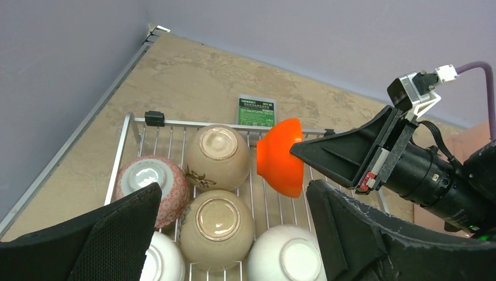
**I need to line up with the beige bowl at (216, 234). How far sideways?
A: 3.7 cm to the left B: 3.7 cm to the right**
A

**I need to line up with the smaller white bowl at (285, 259). How far sideways?
A: 4.9 cm to the left B: 4.9 cm to the right**
B

**I need to line up with the pink-patterned bowl at (150, 169). How far sideways?
A: 13.4 cm to the right B: 13.4 cm to the left**
B

**Would moving the gripper 2.5 cm in its pointing direction leave it still before the beige bowl at (216, 234)?
A: Yes B: No**
A

**fingertips to the smaller white bowl at (285, 259), forward component along the tool axis only?
A: 2.2 cm B: 3.8 cm**
A

**How far ahead of the fingertips is the pink-patterned bowl at (150, 169), measured along the gripper's pointing direction?
A: 12.7 cm B: 23.3 cm C: 42.7 cm**
A

